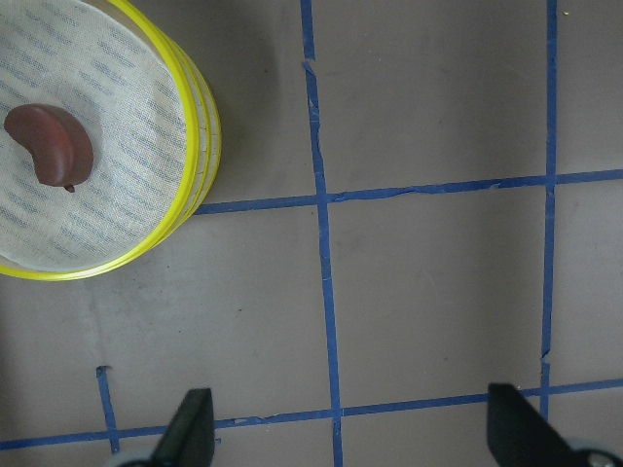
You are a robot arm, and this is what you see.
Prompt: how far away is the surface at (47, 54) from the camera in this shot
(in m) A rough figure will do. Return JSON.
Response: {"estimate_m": 0.34}

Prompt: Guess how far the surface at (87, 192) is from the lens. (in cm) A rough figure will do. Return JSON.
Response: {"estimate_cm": 36}

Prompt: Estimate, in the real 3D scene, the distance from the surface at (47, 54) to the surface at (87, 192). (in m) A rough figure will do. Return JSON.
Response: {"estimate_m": 0.11}

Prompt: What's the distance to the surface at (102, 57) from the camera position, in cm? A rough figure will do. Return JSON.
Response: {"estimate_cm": 34}

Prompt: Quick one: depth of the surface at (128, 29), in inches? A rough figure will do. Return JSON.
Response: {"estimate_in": 13}

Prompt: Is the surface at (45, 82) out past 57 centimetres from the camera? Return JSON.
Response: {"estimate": false}

